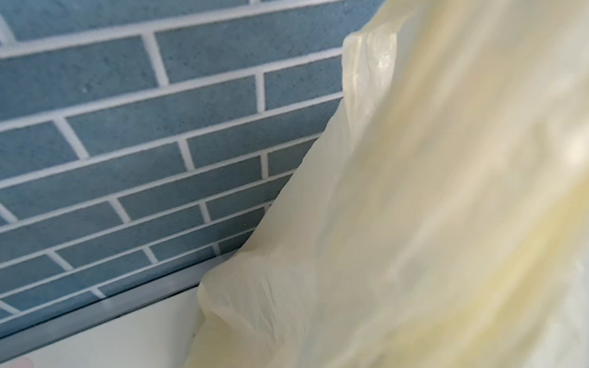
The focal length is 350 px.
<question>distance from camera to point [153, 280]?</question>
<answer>approx. 38 cm</answer>
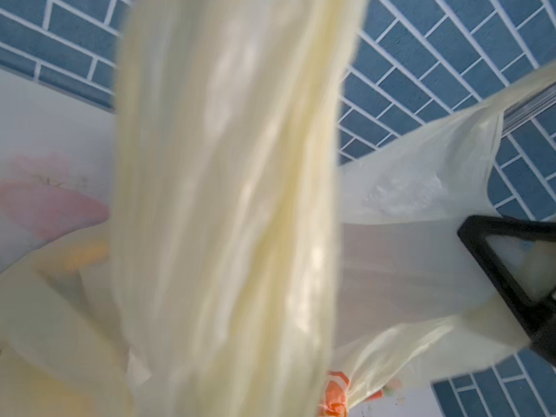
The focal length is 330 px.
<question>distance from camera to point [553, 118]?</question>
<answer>approx. 69 cm</answer>
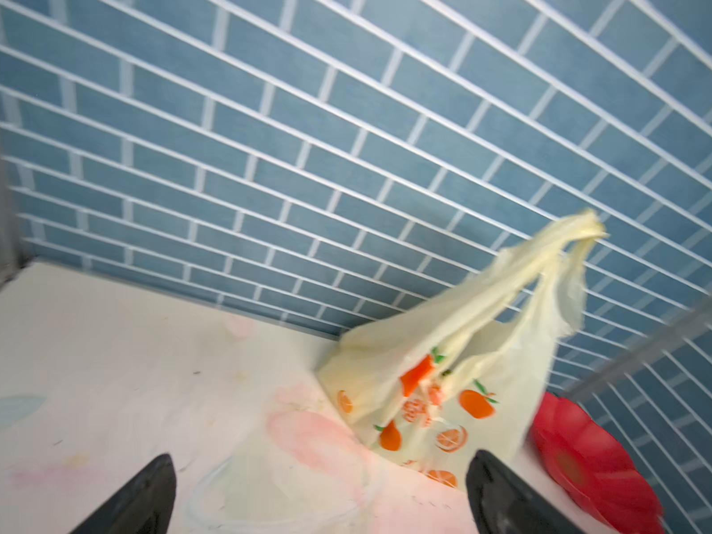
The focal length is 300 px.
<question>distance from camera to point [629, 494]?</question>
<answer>approx. 61 cm</answer>
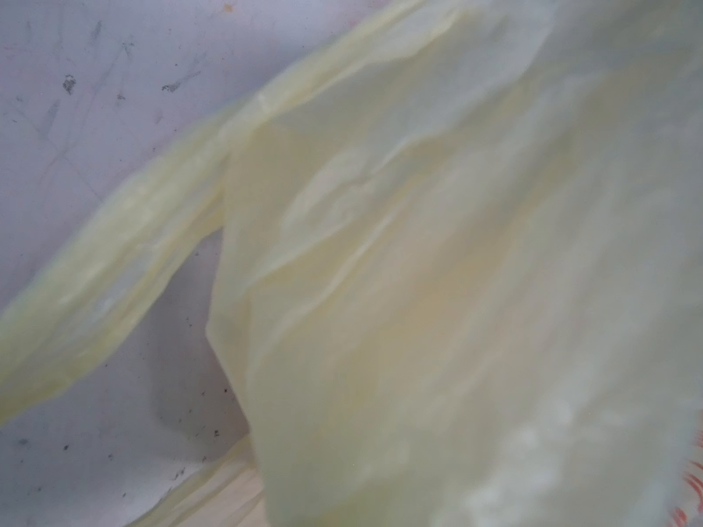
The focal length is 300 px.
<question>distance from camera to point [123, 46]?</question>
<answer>approx. 14 cm</answer>
